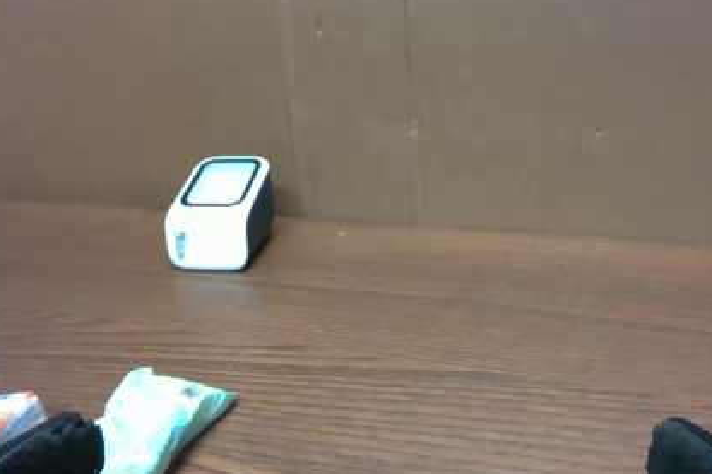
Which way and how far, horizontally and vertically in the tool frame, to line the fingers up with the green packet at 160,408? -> 14.2 centimeters left, then 16.8 centimeters down
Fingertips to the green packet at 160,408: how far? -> 29.7 centimeters
